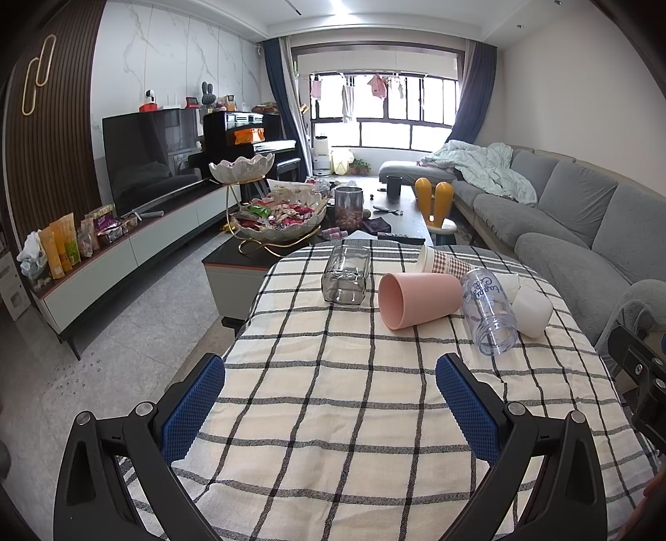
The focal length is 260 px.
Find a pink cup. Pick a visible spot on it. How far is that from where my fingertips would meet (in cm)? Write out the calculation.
Where the fingertips would meet: at (330, 349), depth ≈ 13.1 cm
Pink cup: at (416, 300), depth ≈ 29.9 cm
Forward = object depth - fingertip depth = 29.9 - 13.1 = 16.8 cm
Right of the fingertips ≈ 10.5 cm
Down from the fingertips ≈ -1.4 cm
Distance = √(forward² + right² + down²) = √(16.8² + 10.5² + (-1.4)²) = 19.9 cm
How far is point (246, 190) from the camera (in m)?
2.278
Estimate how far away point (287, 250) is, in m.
0.724
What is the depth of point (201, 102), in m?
1.763
